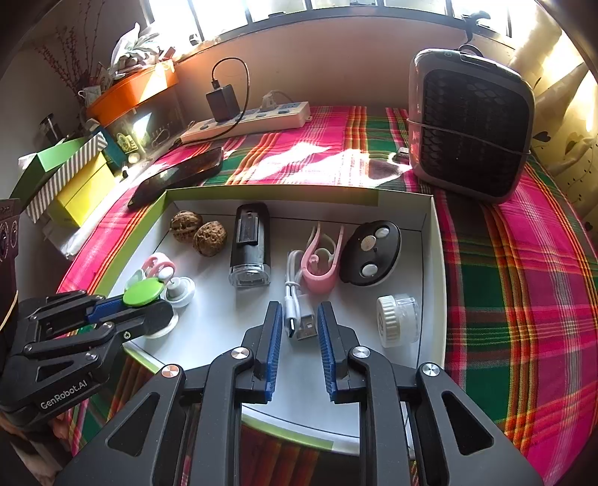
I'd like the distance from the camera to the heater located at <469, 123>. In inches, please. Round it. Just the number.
5
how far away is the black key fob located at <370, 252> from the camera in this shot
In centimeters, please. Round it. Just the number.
13
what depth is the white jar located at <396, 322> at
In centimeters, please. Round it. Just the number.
10
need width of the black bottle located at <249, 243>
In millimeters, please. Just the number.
25
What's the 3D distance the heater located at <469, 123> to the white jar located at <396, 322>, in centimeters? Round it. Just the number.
16
